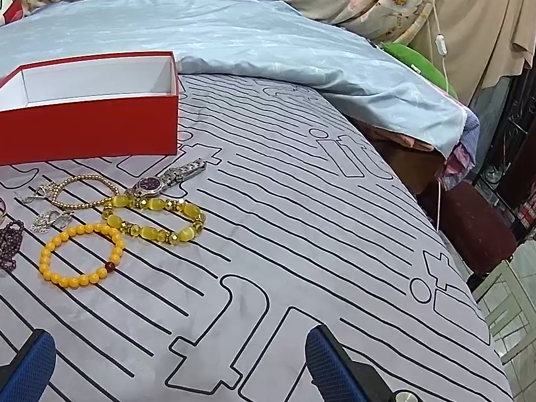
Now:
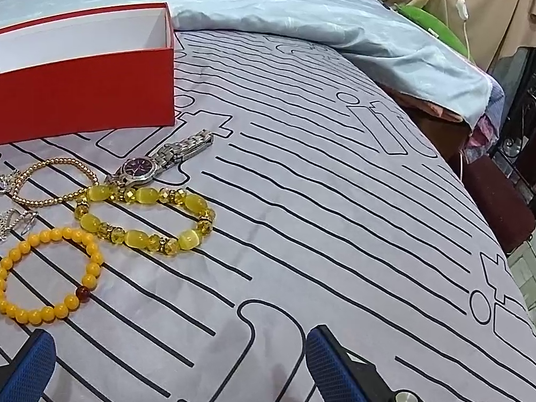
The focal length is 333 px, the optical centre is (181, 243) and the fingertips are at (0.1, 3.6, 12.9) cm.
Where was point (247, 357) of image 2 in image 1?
[227, 311]
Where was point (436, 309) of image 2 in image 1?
[377, 288]
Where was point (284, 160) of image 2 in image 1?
[260, 182]
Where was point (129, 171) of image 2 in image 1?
[143, 187]
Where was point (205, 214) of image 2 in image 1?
[198, 218]
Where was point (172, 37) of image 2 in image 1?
[176, 83]
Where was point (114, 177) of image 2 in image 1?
[132, 190]
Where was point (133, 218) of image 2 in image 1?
[145, 219]
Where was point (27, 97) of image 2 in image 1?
[63, 126]
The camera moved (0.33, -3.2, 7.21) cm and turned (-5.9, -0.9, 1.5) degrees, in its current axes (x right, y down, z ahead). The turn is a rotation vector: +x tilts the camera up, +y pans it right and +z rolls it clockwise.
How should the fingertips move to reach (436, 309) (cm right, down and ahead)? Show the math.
Same point in image 1: (377, 288)
Lens distortion: too large to triangulate
Depth by eye ~ 15.7 cm
Right of the camera ~ 15.6 cm
Down from the camera ~ 4.0 cm
Offset = (right, down, depth) - fingertips = (15.6, 4.0, 15.7) - (0.1, 3.6, 12.9) = (15.5, 0.4, 2.8) cm
Between the fingers? no
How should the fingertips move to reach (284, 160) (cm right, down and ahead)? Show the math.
Same point in image 1: (260, 182)
Lens distortion: too large to triangulate
Depth by eye ~ 23.1 cm
Right of the camera ~ 7.6 cm
Down from the camera ~ -6.1 cm
Offset = (right, down, depth) - fingertips = (7.6, -6.1, 23.1) - (0.1, 3.6, 12.9) = (7.5, -9.7, 10.2) cm
Between the fingers? no
